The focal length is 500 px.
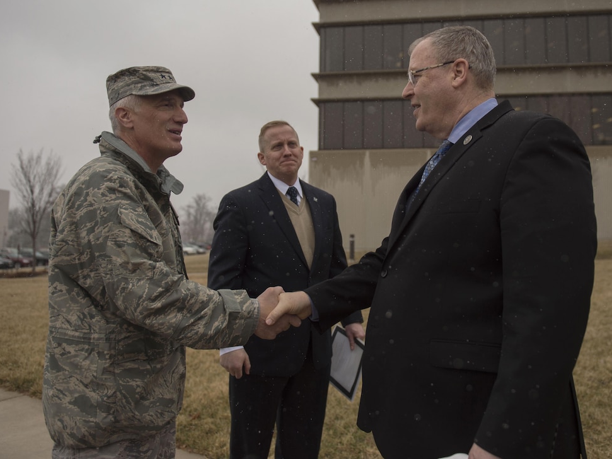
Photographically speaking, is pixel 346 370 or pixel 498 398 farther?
pixel 346 370

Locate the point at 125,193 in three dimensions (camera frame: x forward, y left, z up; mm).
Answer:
(1913, 689, 136)

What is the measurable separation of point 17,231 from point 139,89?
78213 millimetres

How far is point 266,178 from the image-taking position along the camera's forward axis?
134 inches

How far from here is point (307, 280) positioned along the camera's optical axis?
3213mm

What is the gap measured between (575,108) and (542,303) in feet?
94.9

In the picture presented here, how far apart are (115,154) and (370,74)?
87.0 feet

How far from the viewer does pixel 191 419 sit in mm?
4541

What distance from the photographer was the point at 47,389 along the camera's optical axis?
1931 millimetres

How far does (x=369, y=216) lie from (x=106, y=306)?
2502cm

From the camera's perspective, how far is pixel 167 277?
1895 millimetres

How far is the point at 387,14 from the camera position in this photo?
2587 cm

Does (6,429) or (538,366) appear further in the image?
(6,429)

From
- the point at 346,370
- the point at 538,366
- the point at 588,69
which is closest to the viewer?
the point at 538,366

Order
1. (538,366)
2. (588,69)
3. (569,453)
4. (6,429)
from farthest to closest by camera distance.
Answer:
(588,69)
(6,429)
(569,453)
(538,366)

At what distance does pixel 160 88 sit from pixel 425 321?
1.50 metres

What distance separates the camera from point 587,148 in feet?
85.6

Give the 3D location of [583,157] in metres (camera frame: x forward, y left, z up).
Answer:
(1.61, -0.90, 0.23)

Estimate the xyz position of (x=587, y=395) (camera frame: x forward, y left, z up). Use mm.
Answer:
(5089, -2895, -1706)

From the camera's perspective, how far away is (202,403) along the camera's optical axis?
16.1 ft

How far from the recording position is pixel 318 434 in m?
3.14

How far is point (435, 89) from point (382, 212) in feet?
80.7

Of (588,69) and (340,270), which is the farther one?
(588,69)
